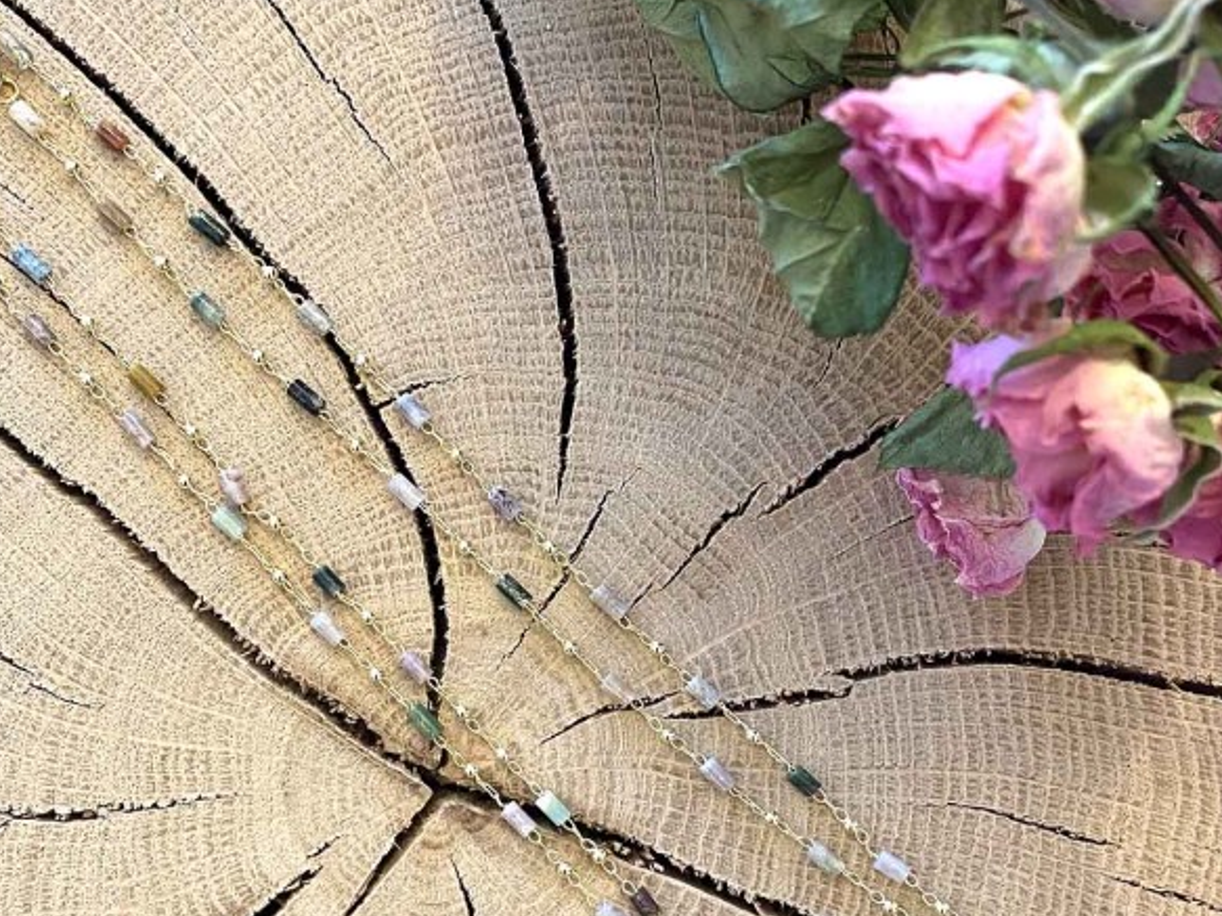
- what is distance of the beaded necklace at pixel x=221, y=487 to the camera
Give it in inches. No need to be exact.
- 13 in
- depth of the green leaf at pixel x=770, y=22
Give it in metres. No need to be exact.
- 0.29 m
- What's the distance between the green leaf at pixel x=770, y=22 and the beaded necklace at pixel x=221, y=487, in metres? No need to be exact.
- 0.10 m
